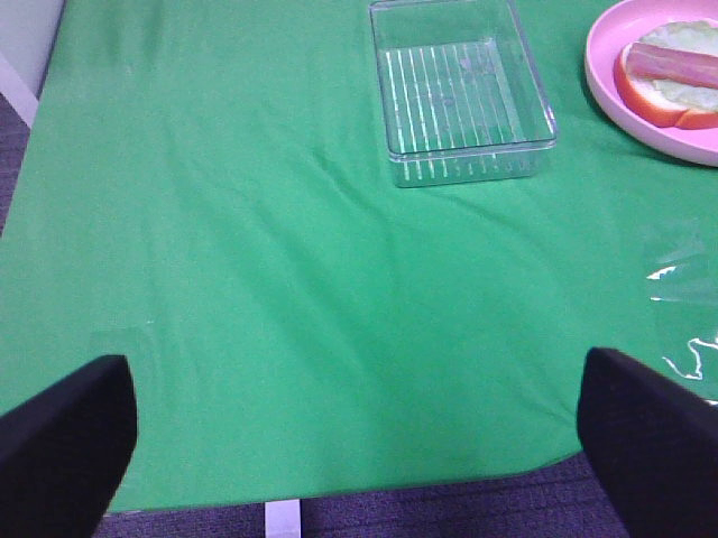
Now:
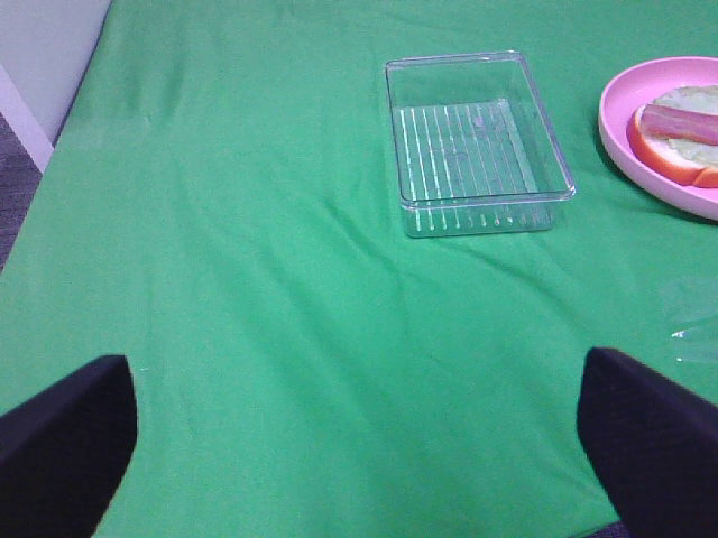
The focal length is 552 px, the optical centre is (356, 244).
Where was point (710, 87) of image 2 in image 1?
[697, 24]
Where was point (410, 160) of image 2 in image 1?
[397, 107]
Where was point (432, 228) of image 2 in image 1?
[420, 177]
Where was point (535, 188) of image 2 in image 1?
[521, 134]
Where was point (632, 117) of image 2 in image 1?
[618, 56]
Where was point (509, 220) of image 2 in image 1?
[496, 168]
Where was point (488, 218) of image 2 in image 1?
[475, 166]
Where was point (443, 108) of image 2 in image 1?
[430, 49]
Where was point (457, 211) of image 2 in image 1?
[445, 161]
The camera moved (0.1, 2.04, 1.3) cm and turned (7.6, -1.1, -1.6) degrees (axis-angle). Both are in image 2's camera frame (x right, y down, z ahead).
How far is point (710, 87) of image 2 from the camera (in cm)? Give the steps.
In image 1: (697, 24)
Lens distortion: small
Without the rotation = (697, 24) rotated by (-7.6, 1.1, 1.6) degrees = (702, 112)
Disparity in y = 112 - 87 = 25 px
Pixels from centre = 112 - 244 = -132 px
Depth = (focal length × move down - pixels from centre × move ahead) / disparity = (552 × 2.04 - (-132) × 1.3) / 25 = (1126.08 - (-171.6)) / 25 = 1297.68 / 25 = 51.9 cm
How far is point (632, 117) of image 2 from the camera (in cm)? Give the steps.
In image 1: (618, 56)
Lens distortion: small
Without the rotation = (618, 56) rotated by (-7.6, 1.1, 1.6) degrees = (626, 141)
Disparity in y = 141 - 117 = 24 px
Pixels from centre = 141 - 244 = -103 px
Depth = (focal length × move down - pixels from centre × move ahead) / disparity = (552 × 2.04 - (-103) × 1.3) / 24 = (1126.08 - (-133.9)) / 24 = 1259.98 / 24 = 52.5 cm
